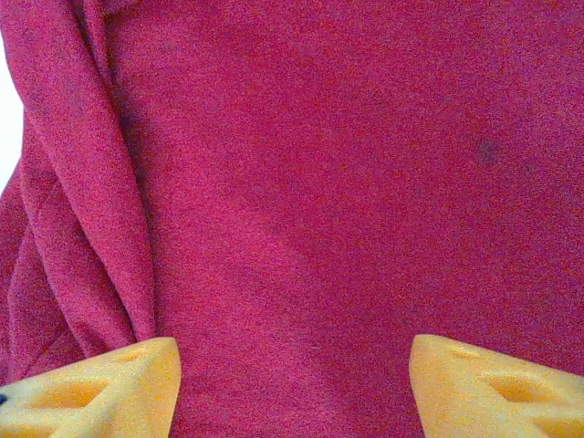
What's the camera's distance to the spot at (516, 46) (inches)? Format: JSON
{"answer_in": 5.2}
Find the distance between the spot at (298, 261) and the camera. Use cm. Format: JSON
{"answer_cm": 16.2}
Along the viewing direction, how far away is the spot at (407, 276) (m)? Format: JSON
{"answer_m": 0.150}
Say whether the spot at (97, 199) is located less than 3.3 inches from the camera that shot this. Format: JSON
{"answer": false}
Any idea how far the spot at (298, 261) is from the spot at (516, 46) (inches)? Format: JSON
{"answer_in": 4.7}
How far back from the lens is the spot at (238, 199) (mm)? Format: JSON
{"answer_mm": 166}
